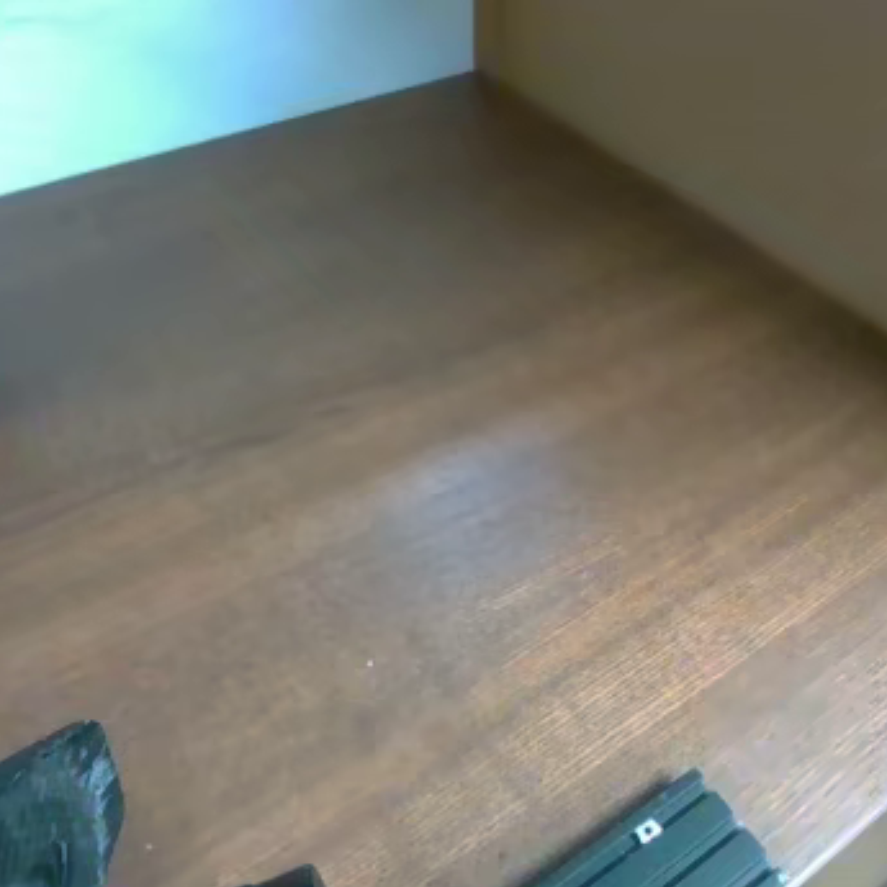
Which gripper-frame move puts the fingers right at the black rail at (633, 862)? right by 1.6 inches, down by 9.1 inches and forward by 7.0 inches
